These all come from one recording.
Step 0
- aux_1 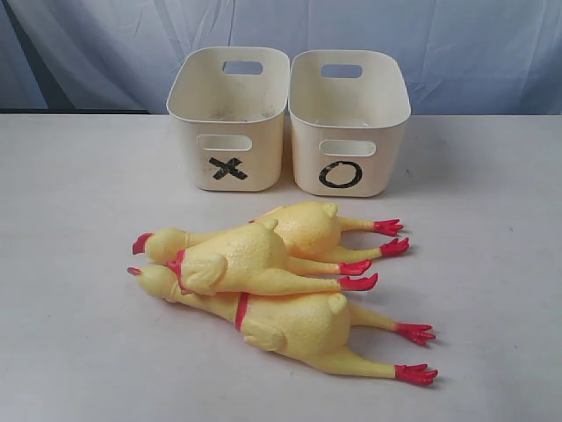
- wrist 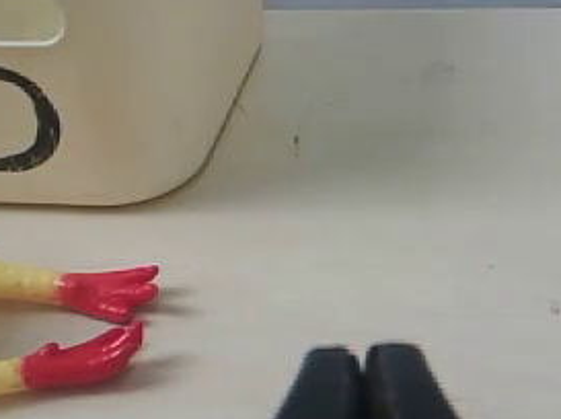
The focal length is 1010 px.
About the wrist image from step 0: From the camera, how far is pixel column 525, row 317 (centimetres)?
Approximately 41.3 cm.
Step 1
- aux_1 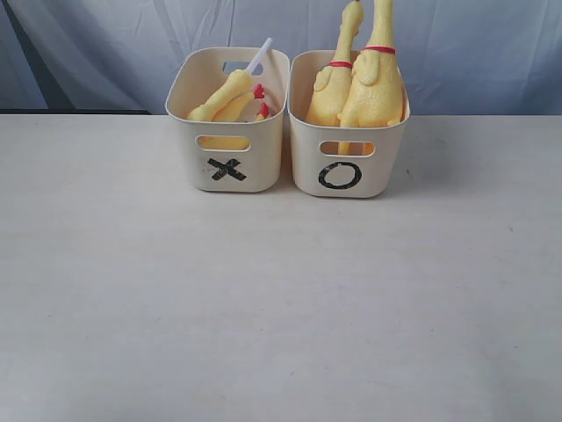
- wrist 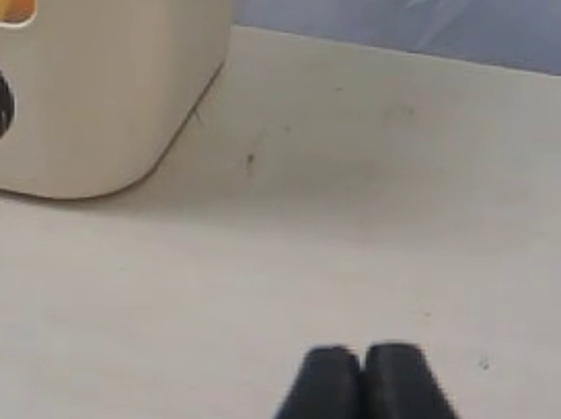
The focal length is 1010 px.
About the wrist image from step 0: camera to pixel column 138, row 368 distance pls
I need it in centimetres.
Approximately 40.7 cm.
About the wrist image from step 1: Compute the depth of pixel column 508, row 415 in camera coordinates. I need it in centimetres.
Approximately 39.8 cm.
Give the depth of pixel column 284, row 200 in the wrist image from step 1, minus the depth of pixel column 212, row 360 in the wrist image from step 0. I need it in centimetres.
10.9 cm.
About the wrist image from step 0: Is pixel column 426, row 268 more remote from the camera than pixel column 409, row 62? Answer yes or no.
No.
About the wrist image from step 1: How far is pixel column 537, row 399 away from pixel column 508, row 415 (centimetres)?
Approximately 1.7 cm.
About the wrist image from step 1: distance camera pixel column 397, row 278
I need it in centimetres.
Approximately 46.7 cm.
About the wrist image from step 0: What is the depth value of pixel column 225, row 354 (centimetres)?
Approximately 40.9 cm.
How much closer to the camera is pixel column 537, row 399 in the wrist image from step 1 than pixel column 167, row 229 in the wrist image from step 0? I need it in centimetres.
7.8 cm.
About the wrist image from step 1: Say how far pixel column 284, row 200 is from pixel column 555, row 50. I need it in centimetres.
Approximately 35.7 cm.
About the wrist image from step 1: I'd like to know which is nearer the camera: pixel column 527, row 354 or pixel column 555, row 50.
Pixel column 527, row 354.
